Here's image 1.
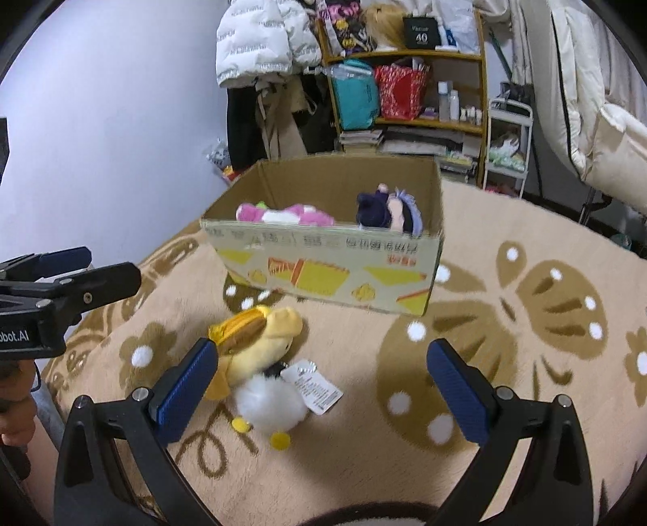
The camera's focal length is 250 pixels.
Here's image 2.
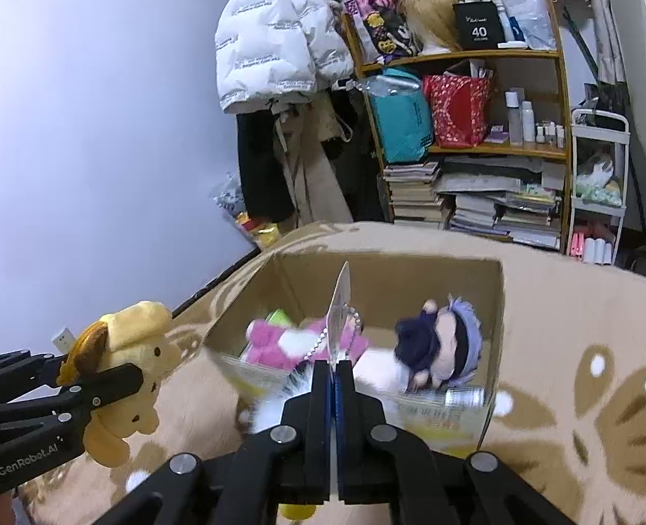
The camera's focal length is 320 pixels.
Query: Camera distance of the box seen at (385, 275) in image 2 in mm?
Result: around 315 mm
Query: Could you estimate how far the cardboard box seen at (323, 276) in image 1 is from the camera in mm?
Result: around 243 mm
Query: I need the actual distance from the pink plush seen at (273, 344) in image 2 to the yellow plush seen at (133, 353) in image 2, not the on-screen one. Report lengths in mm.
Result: around 143 mm
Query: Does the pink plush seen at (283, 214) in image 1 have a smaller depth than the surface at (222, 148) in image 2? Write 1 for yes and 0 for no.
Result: 1
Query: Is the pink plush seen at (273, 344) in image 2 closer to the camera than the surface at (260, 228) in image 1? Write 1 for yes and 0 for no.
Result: 0
